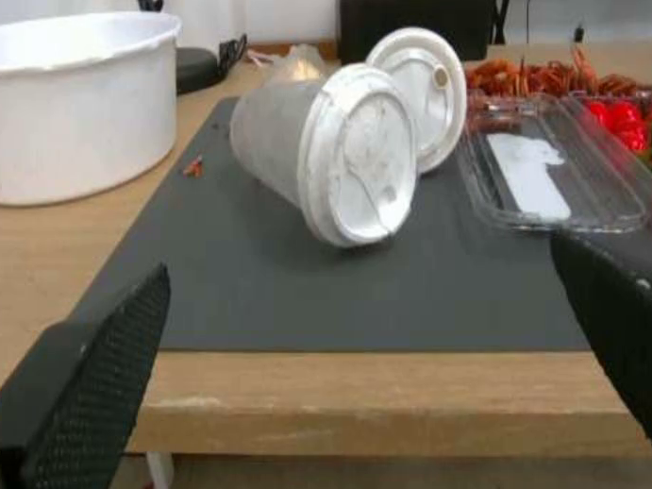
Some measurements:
### How far does the spot at pixel (618,6) lie from the point of view of this shot? Measure in centimetres.
265.7 cm

### If I'm looking through this camera, how far away is the spot at pixel (106,129)? Measure in centimetres.
37.4 cm

### Does the camera see the spot at pixel (538,481) from a shorter distance than the spot at pixel (136,88)? True or false?
False

